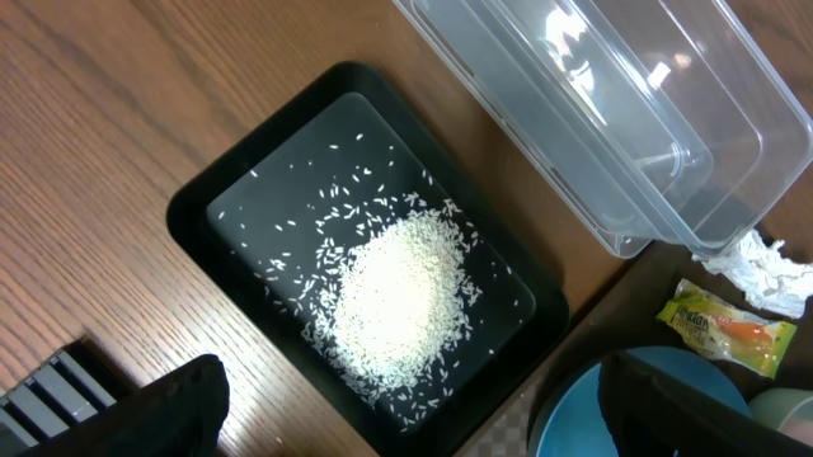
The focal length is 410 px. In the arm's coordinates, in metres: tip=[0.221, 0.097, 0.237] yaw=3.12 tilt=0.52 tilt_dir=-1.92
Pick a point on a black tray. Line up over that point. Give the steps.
Black tray: pixel (255, 191)
Spot straight below the gripper: (354, 279)
Error right in the picture ≈ -0.078 m
Error up in the picture ≈ 0.071 m
Picture right, in the arm's axes = (cos(yaw), sin(yaw)) = (cos(3.12), sin(3.12)) = (-1.000, 0.022)
Picture up, in the arm's axes = (-sin(yaw), cos(yaw)) = (-0.022, -1.000)
Move = error right × picture right + error up × picture up = -0.078 × (-1.000, 0.022) + 0.071 × (-0.022, -1.000) = (0.076, -0.073) m
Target = tip + move = (0.221, 0.097) + (0.076, -0.073) = (0.297, 0.024) m
Length of the move = √(0.076² + (-0.073)²) = 0.105 m
Lined up to begin with (within 0.02 m)? 0.105 ≥ 0.02, so no
